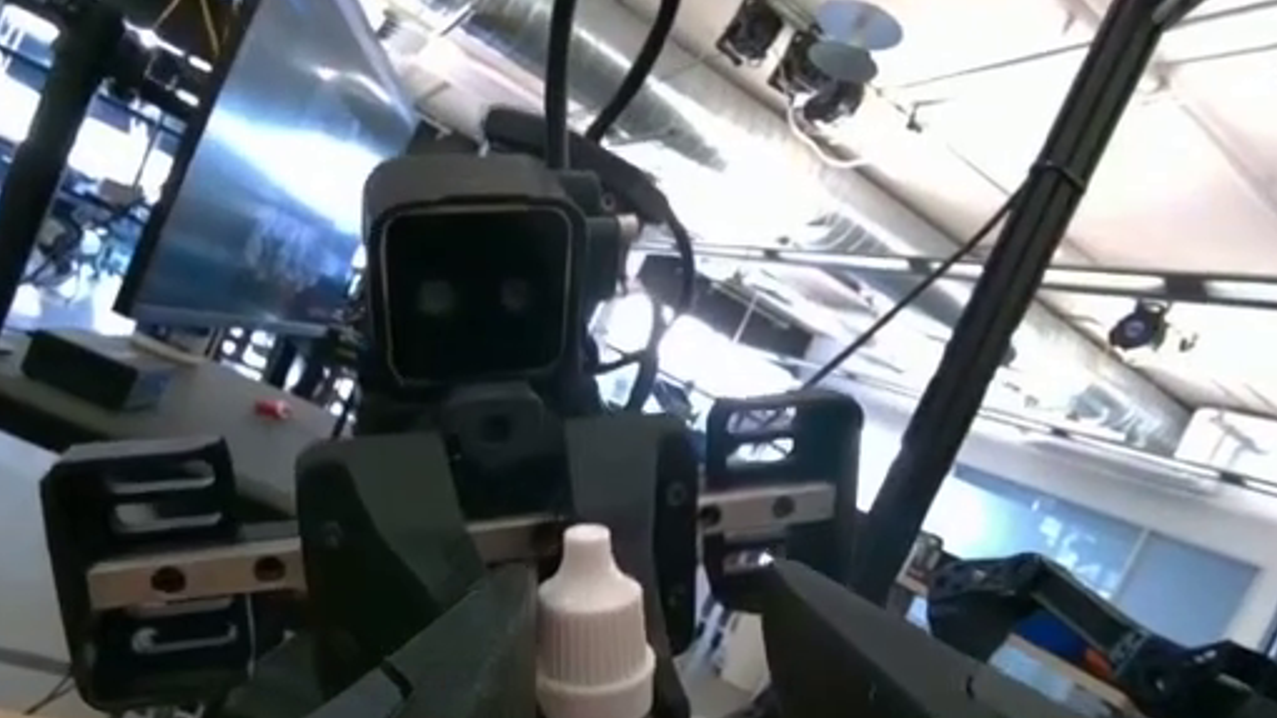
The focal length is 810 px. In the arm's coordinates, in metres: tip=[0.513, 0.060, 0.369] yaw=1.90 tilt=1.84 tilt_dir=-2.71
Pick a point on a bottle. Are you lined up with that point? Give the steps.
Bottle: pixel (592, 691)
Where the gripper would land if lowered vertically: (619, 659)
Gap right in the image ≈ -0.003 m
Gap up in the image ≈ -0.004 m
Image right, in the arm's axes = (cos(yaw), sin(yaw)) = (cos(1.90), sin(1.90)) = (-0.323, 0.946)
Image up, in the arm's axes = (-sin(yaw), cos(yaw)) = (-0.946, -0.323)
Move = gap right * image right + gap up * image up = -0.003 * (-0.323, 0.946) + (-0.004) * (-0.946, -0.323) = (0.005, -0.002) m
Goal = tip + move = (0.513, 0.060) + (0.005, -0.002) = (0.518, 0.058) m
Length of the move = sqrt(0.005^2 + (-0.002)^2) = 0.005 m
Lined up (within 0.02 m)? 0.005 < 0.02, so yes
